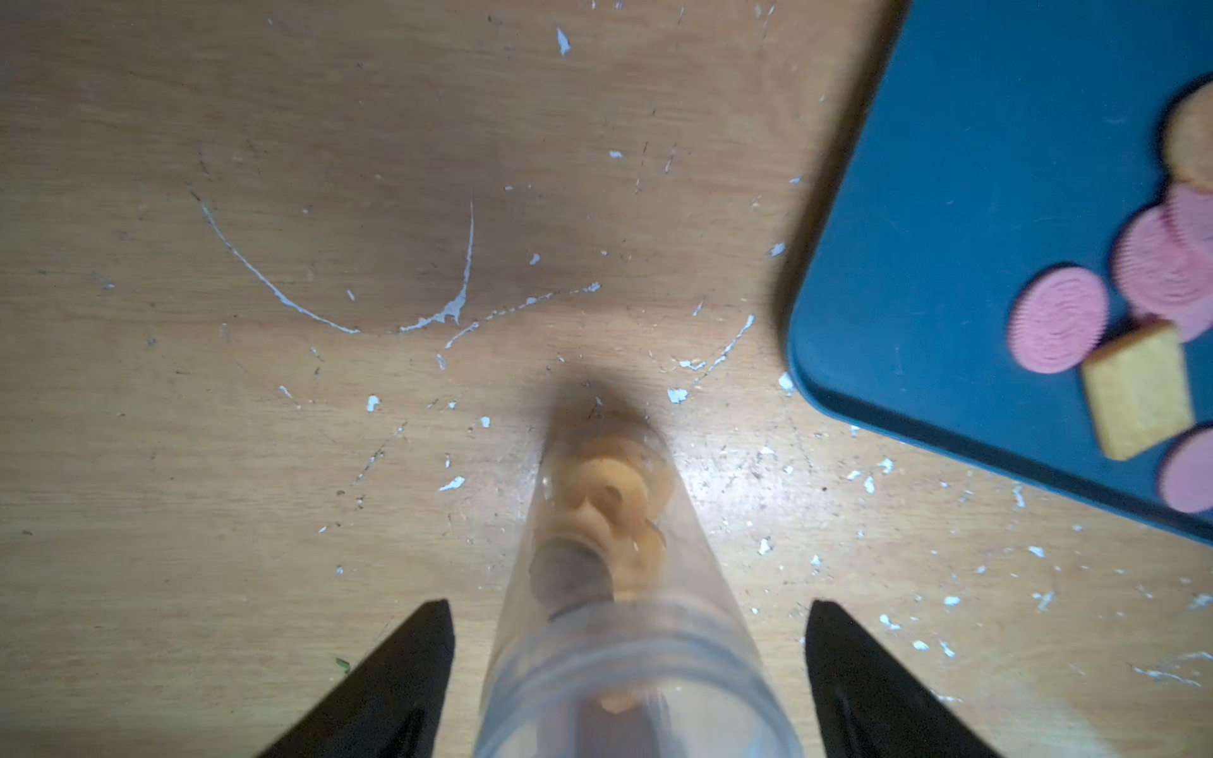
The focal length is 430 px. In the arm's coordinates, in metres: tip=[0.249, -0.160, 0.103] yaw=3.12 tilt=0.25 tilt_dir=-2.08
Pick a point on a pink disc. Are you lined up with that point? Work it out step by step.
Pink disc: pixel (1059, 314)
Going straight down, the gripper lands at: (594, 450)
Gap right in the picture ≈ 0.201 m
Gap up in the picture ≈ 0.055 m
Picture right, in the arm's axes = (cos(yaw), sin(yaw)) = (cos(3.12), sin(3.12)) = (-1.000, 0.022)
Picture up, in the arm's axes = (-sin(yaw), cos(yaw)) = (-0.022, -1.000)
Move = gap right × picture right + gap up × picture up = 0.201 × (-1.000, 0.022) + 0.055 × (-0.022, -1.000) = (-0.202, -0.051) m
Goal = tip + move = (0.249, -0.160) + (-0.202, -0.051) = (0.047, -0.211) m
Length of the move = √((-0.202)² + (-0.051)²) = 0.208 m
Lined up (within 0.02 m)? 0.208 ≥ 0.02, so no
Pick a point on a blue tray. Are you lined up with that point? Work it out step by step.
Blue tray: pixel (1004, 169)
Going straight down, the gripper lands at: (594, 450)
Gap right in the picture ≈ 0.164 m
Gap up in the picture ≈ 0.109 m
Picture right, in the arm's axes = (cos(yaw), sin(yaw)) = (cos(3.12), sin(3.12)) = (-1.000, 0.022)
Picture up, in the arm's axes = (-sin(yaw), cos(yaw)) = (-0.022, -1.000)
Move = gap right × picture right + gap up × picture up = 0.164 × (-1.000, 0.022) + 0.109 × (-0.022, -1.000) = (-0.166, -0.105) m
Goal = tip + move = (0.249, -0.160) + (-0.166, -0.105) = (0.083, -0.265) m
Length of the move = √((-0.166)² + (-0.105)²) = 0.196 m
Lined up (within 0.02 m)? 0.196 ≥ 0.02, so no
